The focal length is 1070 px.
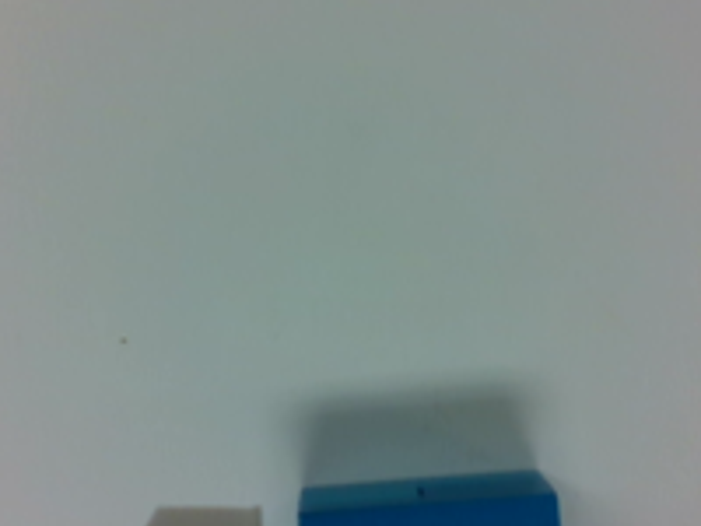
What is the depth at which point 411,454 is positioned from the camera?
319 mm

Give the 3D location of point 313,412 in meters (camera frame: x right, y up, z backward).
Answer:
(-0.011, -0.044, -0.317)

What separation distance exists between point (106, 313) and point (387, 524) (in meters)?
0.102

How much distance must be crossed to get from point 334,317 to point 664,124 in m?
0.111

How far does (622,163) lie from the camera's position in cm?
31.8

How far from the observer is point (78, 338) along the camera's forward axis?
31.5 cm

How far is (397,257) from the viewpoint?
31.7 centimetres

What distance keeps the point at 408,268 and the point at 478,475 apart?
0.064 meters

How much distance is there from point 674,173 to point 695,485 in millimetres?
92

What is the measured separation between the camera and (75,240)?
1.030ft

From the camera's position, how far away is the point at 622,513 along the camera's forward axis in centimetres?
32.1

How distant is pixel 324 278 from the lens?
0.316 meters

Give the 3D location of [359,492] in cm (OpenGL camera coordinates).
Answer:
(0.2, -6.5, -30.5)

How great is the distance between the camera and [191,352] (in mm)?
316

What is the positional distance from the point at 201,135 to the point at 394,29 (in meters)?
0.064

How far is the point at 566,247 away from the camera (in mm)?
318

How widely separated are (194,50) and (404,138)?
67 mm

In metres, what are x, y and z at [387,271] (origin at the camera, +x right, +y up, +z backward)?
(0.011, -0.003, -0.317)
